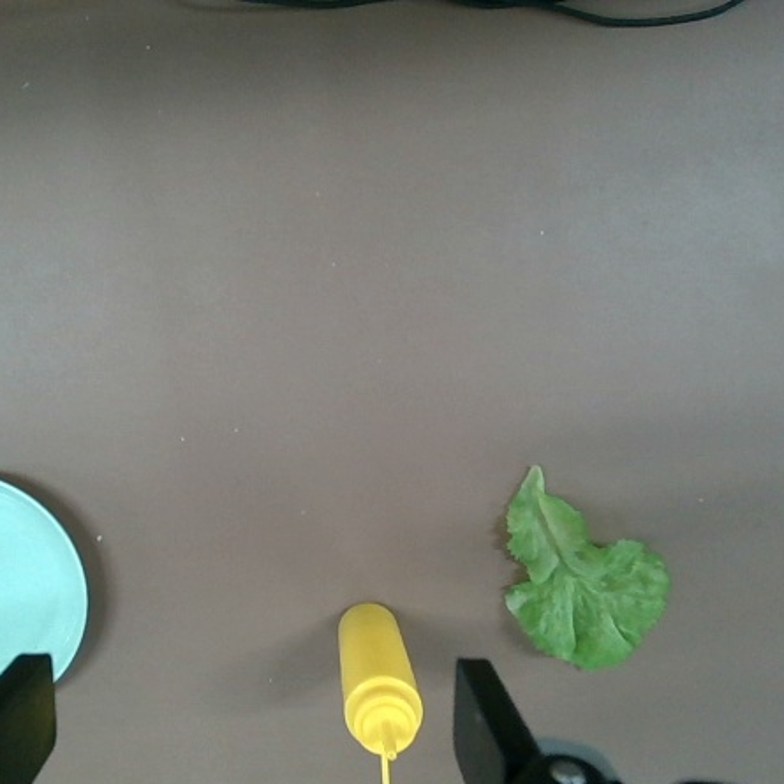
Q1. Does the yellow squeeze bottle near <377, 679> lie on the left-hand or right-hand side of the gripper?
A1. For the yellow squeeze bottle near <377, 679>, it's right.

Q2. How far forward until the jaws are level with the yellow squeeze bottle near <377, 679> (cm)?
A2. 24 cm along the approach axis.

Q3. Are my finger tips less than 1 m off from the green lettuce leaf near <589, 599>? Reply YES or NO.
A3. YES

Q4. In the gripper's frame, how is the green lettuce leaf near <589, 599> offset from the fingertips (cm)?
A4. It's 24 cm right, 12 cm down and 36 cm forward.

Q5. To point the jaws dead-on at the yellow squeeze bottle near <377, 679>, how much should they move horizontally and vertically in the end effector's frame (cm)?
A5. It's 6 cm right and 12 cm down.

